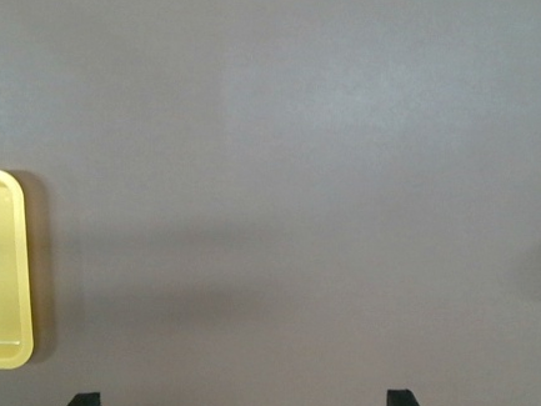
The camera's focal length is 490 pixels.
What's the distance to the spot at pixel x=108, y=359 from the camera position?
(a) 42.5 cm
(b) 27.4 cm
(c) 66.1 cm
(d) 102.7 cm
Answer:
c
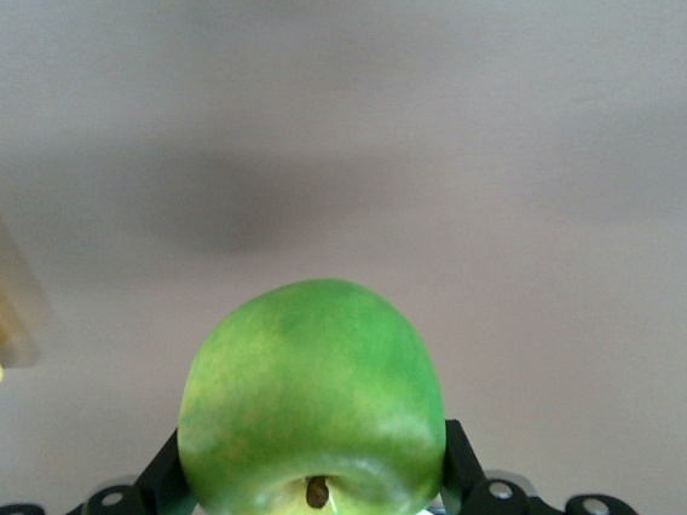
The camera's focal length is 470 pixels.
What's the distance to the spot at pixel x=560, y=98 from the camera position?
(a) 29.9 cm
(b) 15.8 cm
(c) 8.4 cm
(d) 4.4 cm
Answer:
a
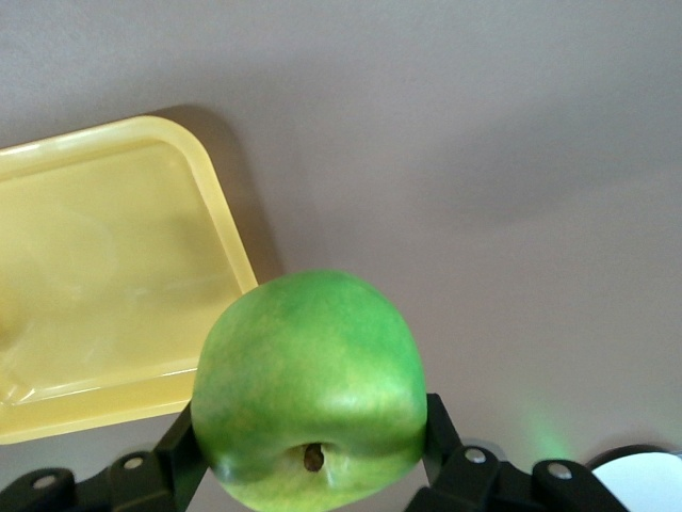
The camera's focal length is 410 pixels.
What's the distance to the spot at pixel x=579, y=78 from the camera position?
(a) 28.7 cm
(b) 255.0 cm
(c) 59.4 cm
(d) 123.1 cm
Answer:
a
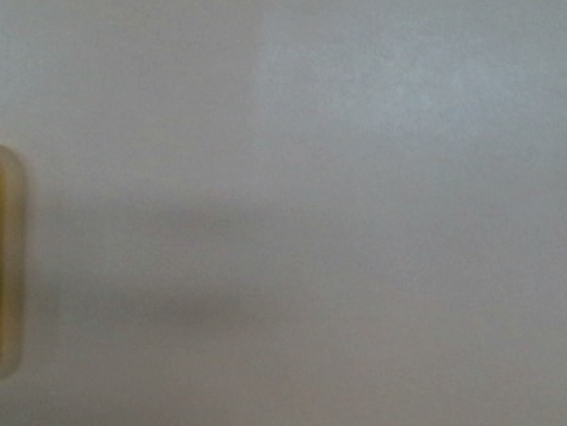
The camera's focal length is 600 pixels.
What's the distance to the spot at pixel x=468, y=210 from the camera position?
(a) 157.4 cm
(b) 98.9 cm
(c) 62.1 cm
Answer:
c
